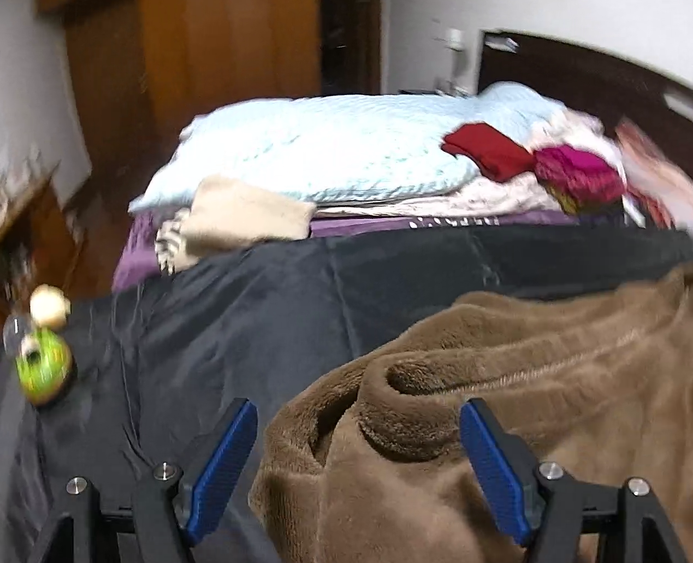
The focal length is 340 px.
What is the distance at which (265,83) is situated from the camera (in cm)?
256.5

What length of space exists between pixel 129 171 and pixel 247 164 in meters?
2.985

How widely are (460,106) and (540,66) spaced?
0.683 meters

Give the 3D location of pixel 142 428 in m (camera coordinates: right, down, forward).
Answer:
(-0.149, 0.102, 0.193)

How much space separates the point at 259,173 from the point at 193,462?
2.878 ft

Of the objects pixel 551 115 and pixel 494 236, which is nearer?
pixel 494 236

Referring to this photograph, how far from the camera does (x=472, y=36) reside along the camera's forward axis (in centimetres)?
191.6

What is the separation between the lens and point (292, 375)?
23.1cm

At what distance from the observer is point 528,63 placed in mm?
1538

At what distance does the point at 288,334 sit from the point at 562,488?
0.742 ft

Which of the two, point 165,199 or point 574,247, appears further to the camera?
point 165,199

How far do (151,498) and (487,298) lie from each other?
0.241m

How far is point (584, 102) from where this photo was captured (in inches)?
50.01

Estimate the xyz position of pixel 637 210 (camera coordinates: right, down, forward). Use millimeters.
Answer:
(1122, -316, 923)

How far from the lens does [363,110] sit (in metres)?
1.378

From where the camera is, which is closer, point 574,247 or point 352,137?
point 574,247

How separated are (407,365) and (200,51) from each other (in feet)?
10.254

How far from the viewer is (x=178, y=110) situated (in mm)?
2439

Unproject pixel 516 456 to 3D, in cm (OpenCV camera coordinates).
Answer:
(4.5, 4.5, 7.1)

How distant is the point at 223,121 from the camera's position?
1.316 meters

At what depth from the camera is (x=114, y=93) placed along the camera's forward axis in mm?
2403

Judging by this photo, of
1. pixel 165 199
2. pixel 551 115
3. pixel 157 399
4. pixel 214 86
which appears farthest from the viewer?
pixel 214 86

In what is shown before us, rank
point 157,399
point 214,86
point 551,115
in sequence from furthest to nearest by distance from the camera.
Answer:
point 214,86
point 551,115
point 157,399
